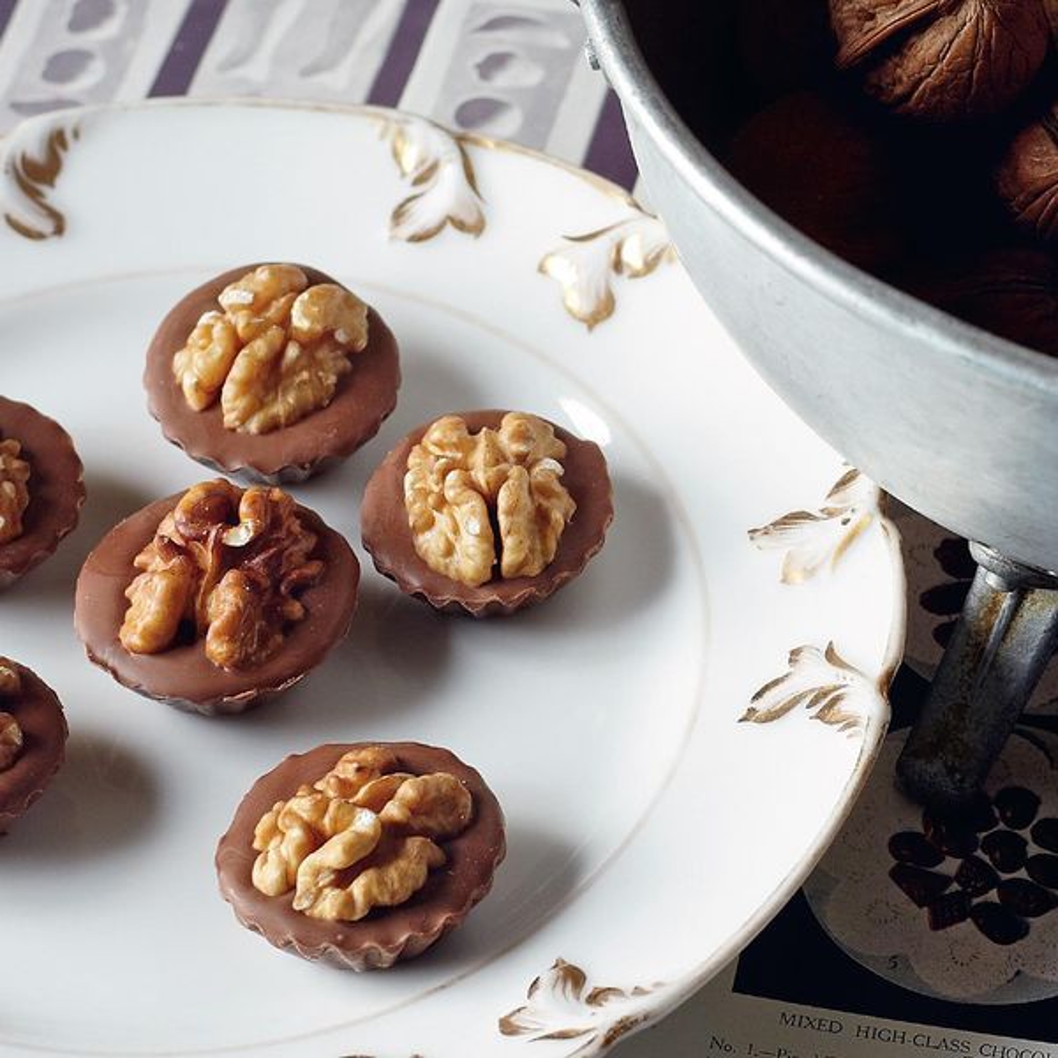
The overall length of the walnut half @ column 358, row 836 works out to 3.4 cm.
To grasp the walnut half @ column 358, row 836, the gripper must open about 2.1 cm.
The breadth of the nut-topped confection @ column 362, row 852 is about 4.1 cm.
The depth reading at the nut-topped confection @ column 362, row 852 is 39.8 cm.
